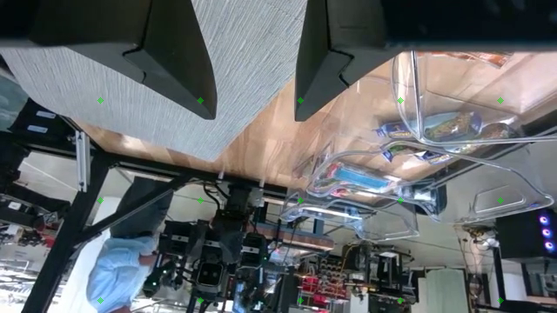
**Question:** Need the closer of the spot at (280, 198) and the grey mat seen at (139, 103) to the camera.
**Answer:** The grey mat seen at (139, 103).

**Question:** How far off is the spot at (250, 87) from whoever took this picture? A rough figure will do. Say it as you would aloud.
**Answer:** Fifteen inches.

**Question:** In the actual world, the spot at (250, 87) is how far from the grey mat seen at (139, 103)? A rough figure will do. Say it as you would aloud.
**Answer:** Eight inches.

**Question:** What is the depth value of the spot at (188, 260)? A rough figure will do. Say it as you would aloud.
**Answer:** Twenty-one inches.

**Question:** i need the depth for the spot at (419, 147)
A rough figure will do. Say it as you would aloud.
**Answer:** Fifteen inches.

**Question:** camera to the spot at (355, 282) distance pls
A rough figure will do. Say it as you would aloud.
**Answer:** One hundred eighty-six inches.

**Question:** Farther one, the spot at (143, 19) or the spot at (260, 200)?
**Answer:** The spot at (260, 200).

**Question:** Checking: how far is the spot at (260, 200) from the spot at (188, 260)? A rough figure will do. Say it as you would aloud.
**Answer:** Thirteen inches.

